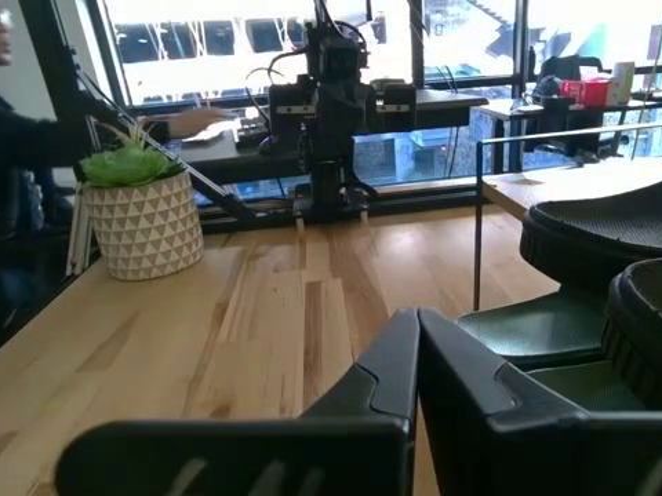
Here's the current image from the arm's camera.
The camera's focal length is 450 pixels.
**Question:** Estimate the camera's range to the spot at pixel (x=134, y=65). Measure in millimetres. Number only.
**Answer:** 3491

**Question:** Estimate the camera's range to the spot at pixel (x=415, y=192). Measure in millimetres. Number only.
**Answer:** 837

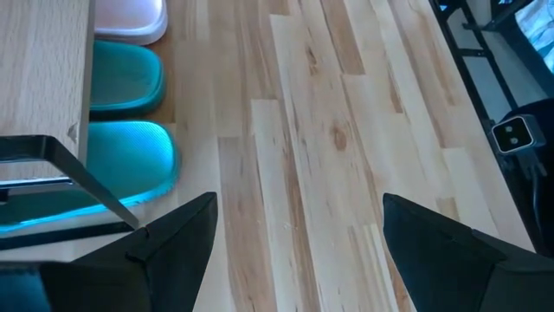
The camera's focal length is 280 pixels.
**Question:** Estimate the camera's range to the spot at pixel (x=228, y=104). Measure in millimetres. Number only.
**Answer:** 335

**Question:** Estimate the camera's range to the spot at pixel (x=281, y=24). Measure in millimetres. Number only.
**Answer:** 404

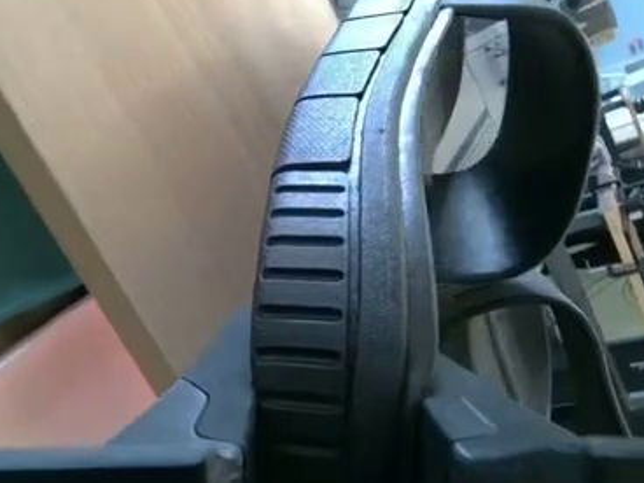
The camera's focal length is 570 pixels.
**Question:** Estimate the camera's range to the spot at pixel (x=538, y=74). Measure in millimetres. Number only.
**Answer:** 150

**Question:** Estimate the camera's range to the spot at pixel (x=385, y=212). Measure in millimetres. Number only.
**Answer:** 81

